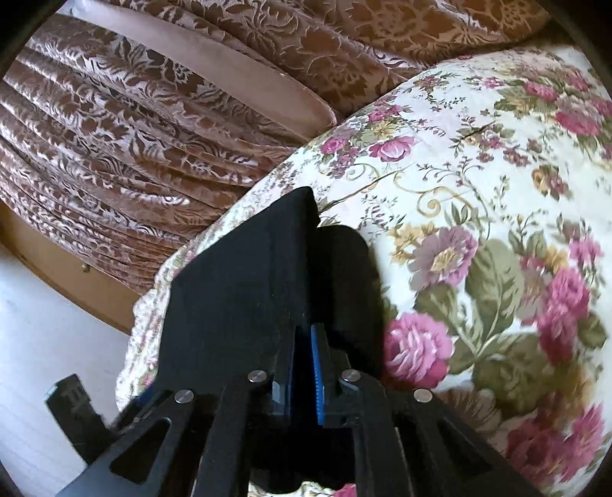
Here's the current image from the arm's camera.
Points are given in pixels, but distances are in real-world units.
Question: need distance pixel 126,362 to pixel 121,369
No need to be exact.
Answer: About 96 centimeters.

Question: For this image, determine the depth of pixel 244,90. No need to be exact.
Answer: About 35 centimeters.

Question: Please tell me the depth of pixel 131,318 as seen from the camera. No need to be exact.
Answer: About 149 centimeters.

Question: Tell me which of pixel 201,99 and pixel 126,362 is more distant from the lens.
Answer: Pixel 126,362.

Question: how far is it pixel 244,90 to pixel 197,106
No need to be exact.
Answer: About 12 centimeters.

Question: Depth order question: does pixel 197,106 come after pixel 108,289 going away from the camera?
Answer: No.

Question: Depth to pixel 121,369, please. No need to be exact.
Answer: About 137 centimeters.

Question: What's the 3D distance pixel 131,318 to pixel 201,99? No need to be exact.
Answer: About 175 centimeters.

